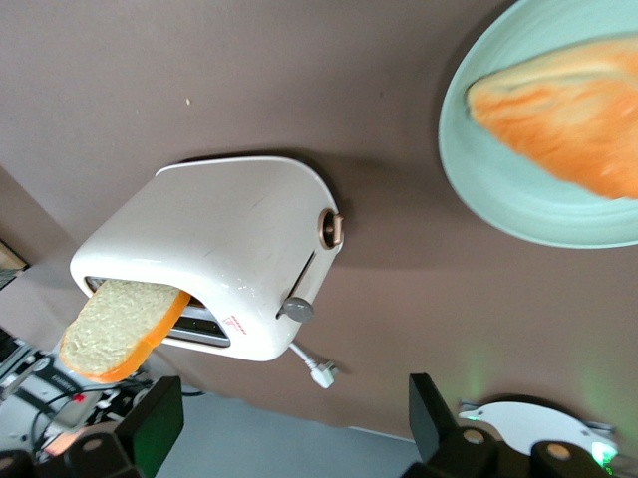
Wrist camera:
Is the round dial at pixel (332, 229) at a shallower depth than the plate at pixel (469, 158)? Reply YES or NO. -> NO.
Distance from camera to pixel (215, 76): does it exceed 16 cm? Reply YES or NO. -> YES.
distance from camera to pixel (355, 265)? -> Roughly 45.3 cm.
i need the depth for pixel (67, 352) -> Roughly 31.6 cm.
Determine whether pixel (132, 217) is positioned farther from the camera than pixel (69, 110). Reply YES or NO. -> NO.
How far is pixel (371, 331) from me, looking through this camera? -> Roughly 53.6 cm.
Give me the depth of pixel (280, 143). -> Roughly 37.2 cm.
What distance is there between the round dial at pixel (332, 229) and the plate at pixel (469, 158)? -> Roughly 13.3 cm.
